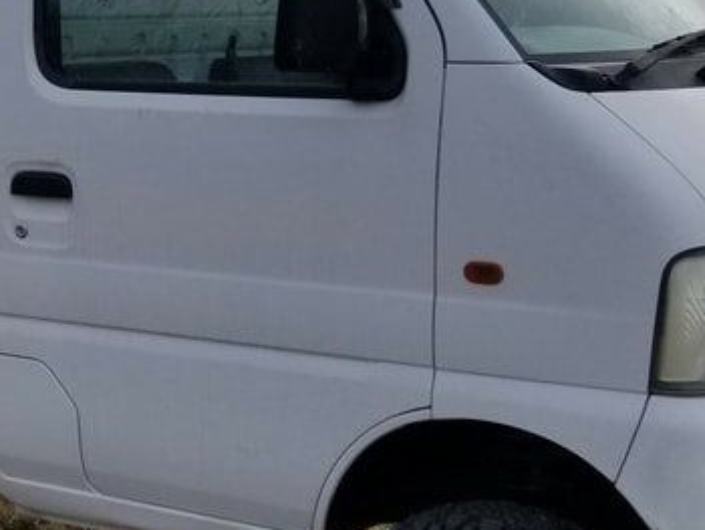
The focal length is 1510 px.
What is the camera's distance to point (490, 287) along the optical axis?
10.5 feet

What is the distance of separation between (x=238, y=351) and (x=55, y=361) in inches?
20.9

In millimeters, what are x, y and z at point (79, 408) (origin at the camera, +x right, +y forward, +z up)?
(-679, 3707, -356)

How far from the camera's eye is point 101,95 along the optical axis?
141 inches

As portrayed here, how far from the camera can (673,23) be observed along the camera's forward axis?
12.2ft

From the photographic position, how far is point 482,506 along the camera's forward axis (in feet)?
11.0

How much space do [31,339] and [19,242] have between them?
247mm

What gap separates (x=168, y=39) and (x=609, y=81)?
3.45ft

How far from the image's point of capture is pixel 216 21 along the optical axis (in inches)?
139

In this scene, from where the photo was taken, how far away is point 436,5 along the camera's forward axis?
3.21m

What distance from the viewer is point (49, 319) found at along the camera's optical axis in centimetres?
372

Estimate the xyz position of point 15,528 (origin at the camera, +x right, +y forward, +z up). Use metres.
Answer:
(-1.22, 5.38, -0.96)

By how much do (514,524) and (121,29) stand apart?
4.88ft

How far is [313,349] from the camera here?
134 inches

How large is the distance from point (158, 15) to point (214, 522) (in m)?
1.23

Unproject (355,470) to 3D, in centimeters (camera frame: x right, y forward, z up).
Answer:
(1, 347, -47)

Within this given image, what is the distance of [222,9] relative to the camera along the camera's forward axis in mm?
3513
